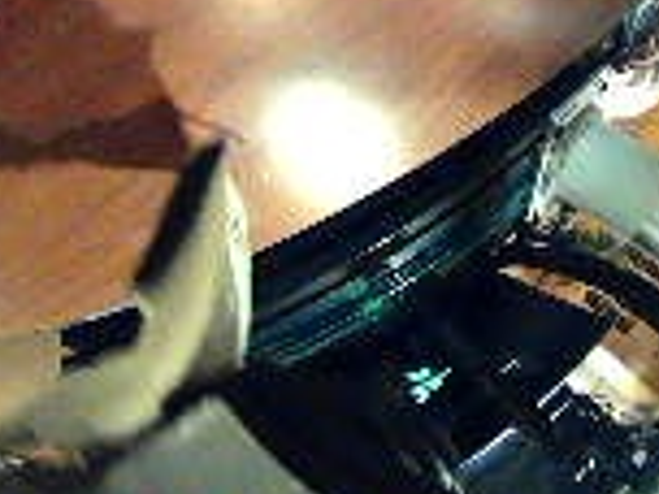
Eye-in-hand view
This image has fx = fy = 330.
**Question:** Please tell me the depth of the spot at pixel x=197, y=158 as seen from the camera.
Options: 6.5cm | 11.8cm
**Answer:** 6.5cm

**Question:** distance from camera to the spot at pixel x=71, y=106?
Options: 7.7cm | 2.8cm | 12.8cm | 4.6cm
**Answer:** 4.6cm

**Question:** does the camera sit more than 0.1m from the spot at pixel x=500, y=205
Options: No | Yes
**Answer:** Yes

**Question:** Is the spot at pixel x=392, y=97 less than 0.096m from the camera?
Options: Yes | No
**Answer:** Yes

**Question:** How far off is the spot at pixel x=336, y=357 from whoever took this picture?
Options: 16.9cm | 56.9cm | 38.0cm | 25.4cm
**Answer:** 38.0cm

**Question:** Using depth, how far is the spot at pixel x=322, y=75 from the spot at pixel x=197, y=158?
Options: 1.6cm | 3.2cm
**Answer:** 3.2cm

